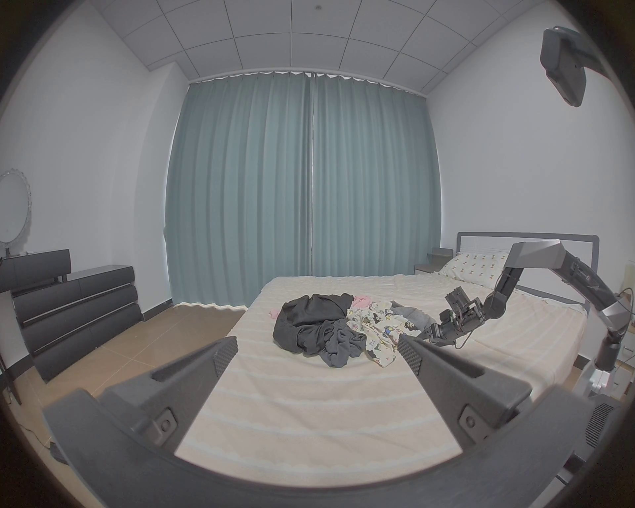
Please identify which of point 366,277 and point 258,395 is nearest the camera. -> Point 258,395
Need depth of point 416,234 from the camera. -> 1.9 metres
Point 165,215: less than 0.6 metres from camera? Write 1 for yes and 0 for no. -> 0
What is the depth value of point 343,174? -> 1.7 metres
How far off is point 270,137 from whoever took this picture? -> 1.6 metres
